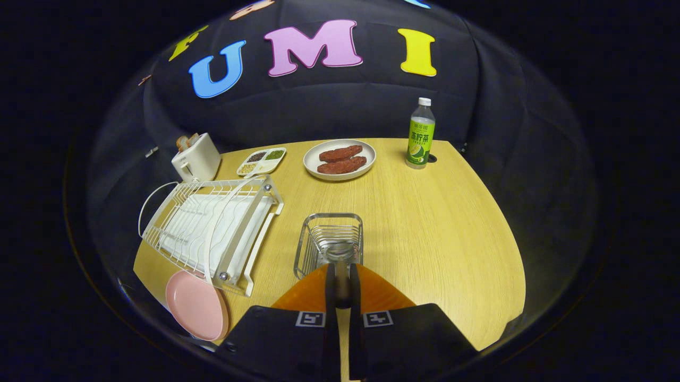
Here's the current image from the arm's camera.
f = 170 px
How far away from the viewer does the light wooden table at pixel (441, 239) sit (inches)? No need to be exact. approx. 10 in
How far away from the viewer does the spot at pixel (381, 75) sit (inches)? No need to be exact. approx. 18 in
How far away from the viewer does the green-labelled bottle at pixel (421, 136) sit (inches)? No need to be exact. approx. 14 in
